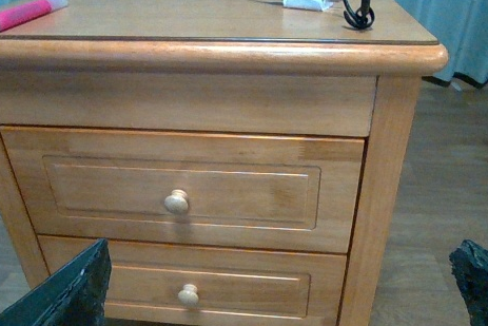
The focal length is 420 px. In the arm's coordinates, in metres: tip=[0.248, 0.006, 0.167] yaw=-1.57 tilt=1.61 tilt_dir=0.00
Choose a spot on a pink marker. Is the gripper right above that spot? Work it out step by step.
Pink marker: at (23, 13)
Going straight down, the gripper lands: below the picture
Offset right in the picture: about -0.224 m
Offset up in the picture: about 0.353 m
Picture right, in the arm's axes = (cos(yaw), sin(yaw)) = (cos(-1.57), sin(-1.57)) = (0.001, -1.000)
Picture up, in the arm's axes = (-sin(yaw), cos(yaw)) = (1.000, 0.001)
Move = offset right * picture right + offset up * picture up = -0.224 * (0.001, -1.000) + 0.353 * (1.000, 0.001) = (0.353, 0.224) m
New position = tip + move = (0.248, 0.006) + (0.353, 0.224) = (0.601, 0.230) m
Distance to move = sqrt(0.353^2 + 0.224^2) = 0.418 m
Lined up (within 0.02 m)? 0.418 >= 0.02, so no
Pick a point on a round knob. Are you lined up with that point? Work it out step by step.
Round knob: at (176, 203)
Going straight down, the gripper lands: below the picture
Offset right in the picture: about -0.079 m
Offset up in the picture: about 0.278 m
Picture right, in the arm's axes = (cos(yaw), sin(yaw)) = (cos(-1.57), sin(-1.57)) = (0.001, -1.000)
Picture up, in the arm's axes = (-sin(yaw), cos(yaw)) = (1.000, 0.001)
Move = offset right * picture right + offset up * picture up = -0.079 * (0.001, -1.000) + 0.278 * (1.000, 0.001) = (0.278, 0.079) m
New position = tip + move = (0.248, 0.006) + (0.278, 0.079) = (0.526, 0.085) m
Distance to move = sqrt(0.278^2 + 0.079^2) = 0.289 m
Lined up (within 0.02 m)? 0.289 >= 0.02, so no
